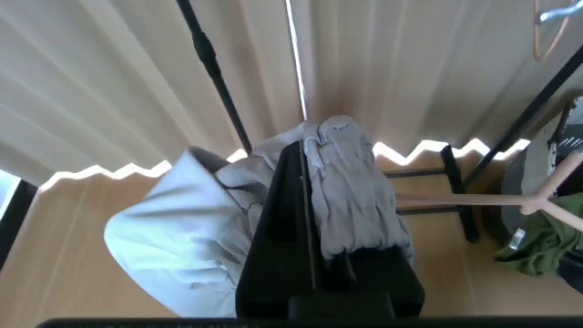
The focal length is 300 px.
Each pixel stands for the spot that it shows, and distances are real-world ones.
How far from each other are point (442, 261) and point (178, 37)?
1.148 meters

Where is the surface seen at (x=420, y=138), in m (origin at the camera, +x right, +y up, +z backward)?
(0.544, 0.104, -1.189)

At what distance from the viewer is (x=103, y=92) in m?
0.979

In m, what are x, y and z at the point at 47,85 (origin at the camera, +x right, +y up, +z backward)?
(-0.759, 0.251, -0.943)

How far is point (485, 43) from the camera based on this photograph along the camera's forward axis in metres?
0.781

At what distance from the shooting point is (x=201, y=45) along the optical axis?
552 mm

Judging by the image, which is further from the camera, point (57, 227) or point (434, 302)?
point (57, 227)

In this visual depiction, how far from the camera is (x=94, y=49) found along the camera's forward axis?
831mm

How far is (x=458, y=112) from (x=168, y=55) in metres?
0.978

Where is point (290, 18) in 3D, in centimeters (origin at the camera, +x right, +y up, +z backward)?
(1.1, 34.3, -69.8)

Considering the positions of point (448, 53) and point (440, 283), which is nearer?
point (448, 53)

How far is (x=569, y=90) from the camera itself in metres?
0.828

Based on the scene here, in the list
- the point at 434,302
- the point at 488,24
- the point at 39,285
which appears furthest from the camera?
the point at 39,285

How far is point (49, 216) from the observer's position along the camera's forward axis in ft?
4.837

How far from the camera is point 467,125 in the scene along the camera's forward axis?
3.648 feet

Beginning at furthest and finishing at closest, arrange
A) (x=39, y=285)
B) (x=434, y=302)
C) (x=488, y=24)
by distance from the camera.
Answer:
1. (x=39, y=285)
2. (x=434, y=302)
3. (x=488, y=24)

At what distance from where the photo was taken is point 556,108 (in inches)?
34.65

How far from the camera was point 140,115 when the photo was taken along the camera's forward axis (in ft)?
3.585

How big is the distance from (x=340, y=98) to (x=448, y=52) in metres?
0.333

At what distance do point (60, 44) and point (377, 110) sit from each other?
38.26 inches

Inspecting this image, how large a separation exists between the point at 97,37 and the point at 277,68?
492mm

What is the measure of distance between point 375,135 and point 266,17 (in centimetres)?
64.5

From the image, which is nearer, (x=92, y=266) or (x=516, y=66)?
(x=516, y=66)
